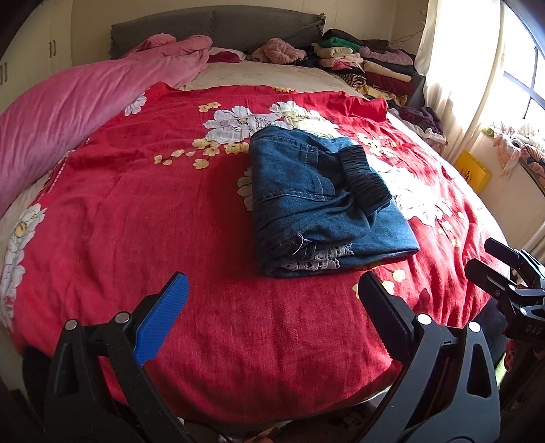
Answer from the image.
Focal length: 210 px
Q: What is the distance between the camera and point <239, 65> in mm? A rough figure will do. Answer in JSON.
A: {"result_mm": 1134}
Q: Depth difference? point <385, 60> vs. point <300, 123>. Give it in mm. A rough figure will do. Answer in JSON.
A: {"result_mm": 858}
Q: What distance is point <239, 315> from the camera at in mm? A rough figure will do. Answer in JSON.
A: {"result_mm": 156}
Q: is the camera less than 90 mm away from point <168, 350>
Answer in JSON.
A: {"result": false}
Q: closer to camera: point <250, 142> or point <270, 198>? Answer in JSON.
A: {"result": "point <270, 198>"}
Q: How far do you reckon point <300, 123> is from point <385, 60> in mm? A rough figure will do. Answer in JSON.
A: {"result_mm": 1745}
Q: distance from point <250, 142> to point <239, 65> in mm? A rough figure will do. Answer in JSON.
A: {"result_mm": 1297}
